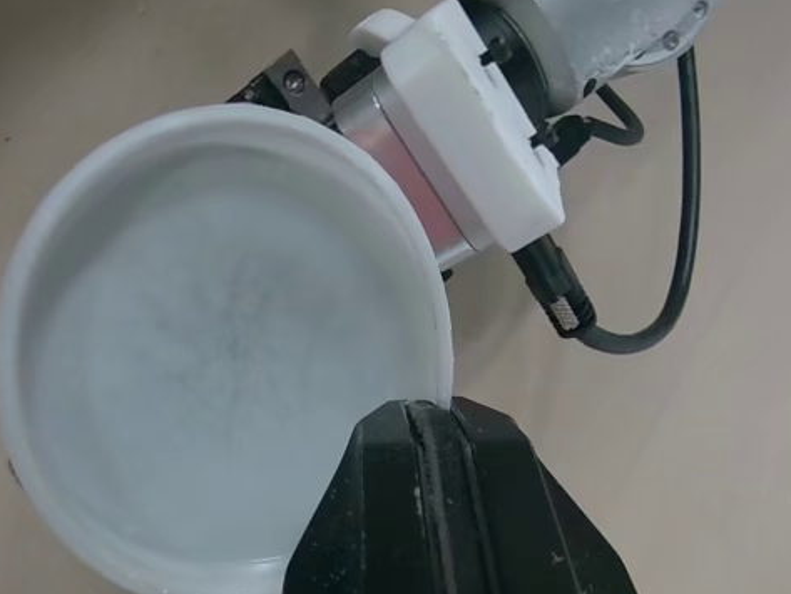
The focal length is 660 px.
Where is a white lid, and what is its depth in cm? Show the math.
Position in the image: (223, 290)
Opposite edges: (56, 530), (367, 155)
Size in pixels = √((367 − 56)² + (530 − 155)²) = 487 px
Physical size ≈ 7.3 cm
Depth = focal length × physical size / size in pixels = 660 × 7.3 / 487 = 9.9 cm
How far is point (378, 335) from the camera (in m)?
0.113
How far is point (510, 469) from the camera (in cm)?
7.1
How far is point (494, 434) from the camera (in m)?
0.077
